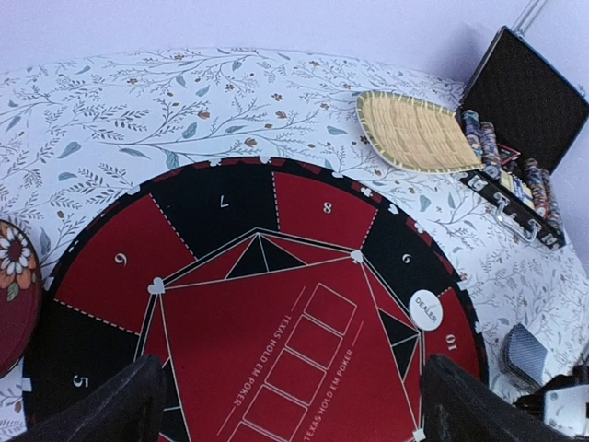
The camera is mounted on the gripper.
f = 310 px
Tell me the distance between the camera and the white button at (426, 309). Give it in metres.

approximately 0.316 meters

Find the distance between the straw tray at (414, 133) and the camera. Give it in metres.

approximately 0.466 meters

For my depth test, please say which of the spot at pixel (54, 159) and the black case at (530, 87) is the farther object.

the black case at (530, 87)

